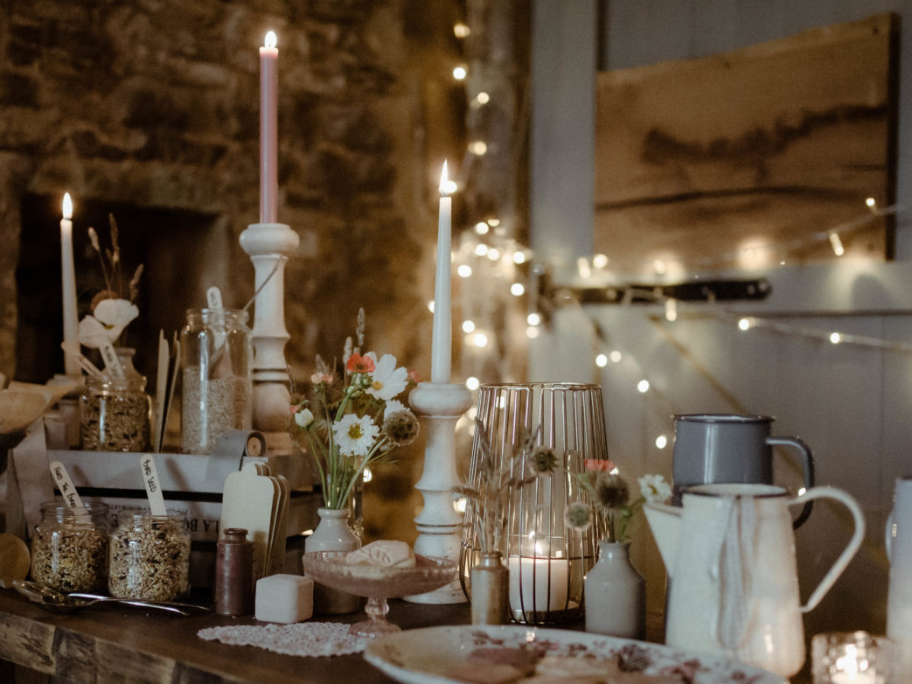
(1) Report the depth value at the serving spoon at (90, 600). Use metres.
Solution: 1.56
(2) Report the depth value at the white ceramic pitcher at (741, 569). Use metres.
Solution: 1.32
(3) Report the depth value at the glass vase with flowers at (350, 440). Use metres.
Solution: 1.59
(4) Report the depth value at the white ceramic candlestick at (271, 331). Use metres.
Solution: 1.79
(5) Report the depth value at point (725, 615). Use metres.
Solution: 1.32
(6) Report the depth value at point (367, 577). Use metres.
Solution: 1.44
